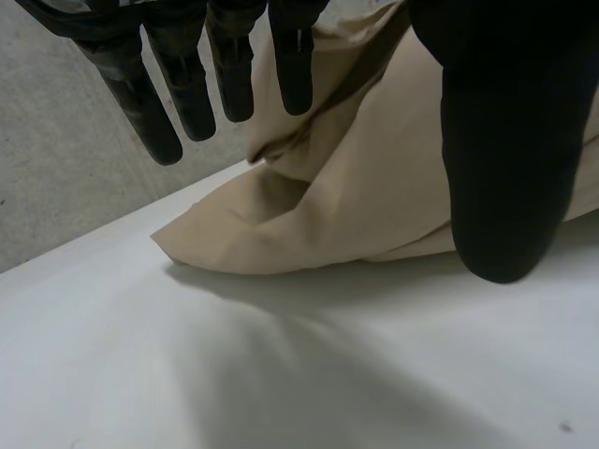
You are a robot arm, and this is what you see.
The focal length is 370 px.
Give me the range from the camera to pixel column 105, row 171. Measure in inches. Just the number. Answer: 25.1
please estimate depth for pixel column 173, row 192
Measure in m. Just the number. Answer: 0.703
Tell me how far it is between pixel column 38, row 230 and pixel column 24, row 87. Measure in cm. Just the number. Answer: 22.5
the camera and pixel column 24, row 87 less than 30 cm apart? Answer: no
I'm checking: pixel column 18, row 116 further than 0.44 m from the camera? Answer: yes
